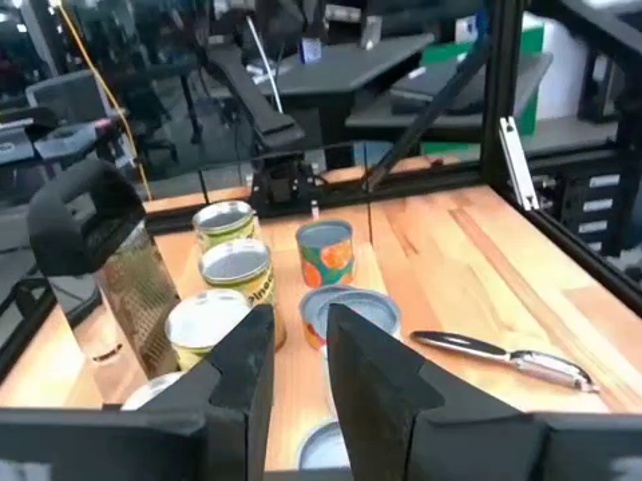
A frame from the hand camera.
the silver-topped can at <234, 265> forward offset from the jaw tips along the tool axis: 26 centimeters
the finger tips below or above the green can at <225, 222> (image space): below
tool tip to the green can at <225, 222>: 37 centimeters
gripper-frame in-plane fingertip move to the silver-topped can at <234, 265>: left by 3 centimeters, down by 9 centimeters
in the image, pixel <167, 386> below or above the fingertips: below
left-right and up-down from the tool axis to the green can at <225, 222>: left by 5 centimeters, down by 8 centimeters
